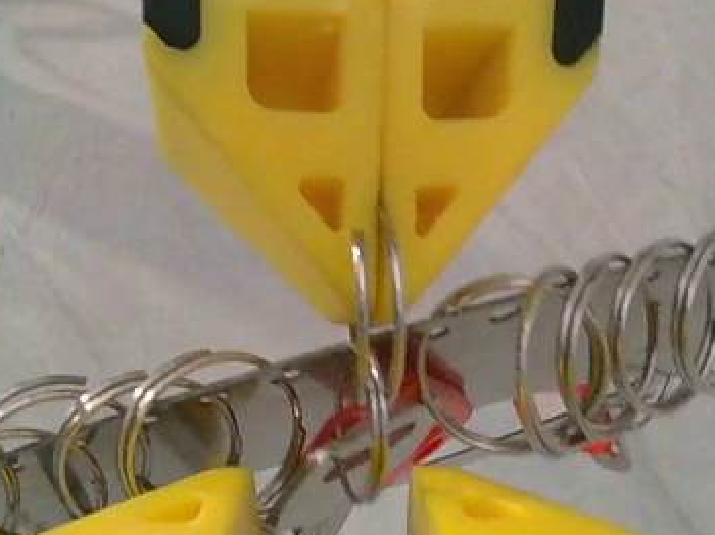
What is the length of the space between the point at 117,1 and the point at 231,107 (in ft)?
1.419

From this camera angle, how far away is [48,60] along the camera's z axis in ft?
1.424

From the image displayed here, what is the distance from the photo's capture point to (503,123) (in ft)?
0.293

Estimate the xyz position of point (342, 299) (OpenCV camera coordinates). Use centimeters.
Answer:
(-0.2, 0.3, 9.1)

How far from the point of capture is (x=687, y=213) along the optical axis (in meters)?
0.449

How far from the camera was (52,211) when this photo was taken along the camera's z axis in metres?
0.382

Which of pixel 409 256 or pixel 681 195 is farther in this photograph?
pixel 681 195

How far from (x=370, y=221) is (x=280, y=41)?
22mm

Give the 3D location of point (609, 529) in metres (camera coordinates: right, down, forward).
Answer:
(0.023, 0.024, 0.076)

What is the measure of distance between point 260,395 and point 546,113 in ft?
0.181

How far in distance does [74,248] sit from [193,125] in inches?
12.27

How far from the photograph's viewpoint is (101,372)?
0.343 m

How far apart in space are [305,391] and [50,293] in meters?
0.277

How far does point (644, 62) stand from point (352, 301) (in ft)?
1.579

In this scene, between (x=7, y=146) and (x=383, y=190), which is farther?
(x=7, y=146)

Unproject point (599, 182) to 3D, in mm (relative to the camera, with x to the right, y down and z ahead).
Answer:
(135, -48, 451)

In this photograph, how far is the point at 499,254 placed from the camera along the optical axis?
16.24 inches

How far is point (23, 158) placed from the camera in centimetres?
39.6

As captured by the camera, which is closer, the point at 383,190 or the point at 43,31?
the point at 383,190

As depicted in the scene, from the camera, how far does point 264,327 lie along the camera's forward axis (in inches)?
14.48

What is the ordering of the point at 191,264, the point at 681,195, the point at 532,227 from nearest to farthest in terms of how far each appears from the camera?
the point at 191,264 < the point at 532,227 < the point at 681,195

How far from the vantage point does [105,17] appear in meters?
0.459

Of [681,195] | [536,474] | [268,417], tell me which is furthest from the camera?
[681,195]
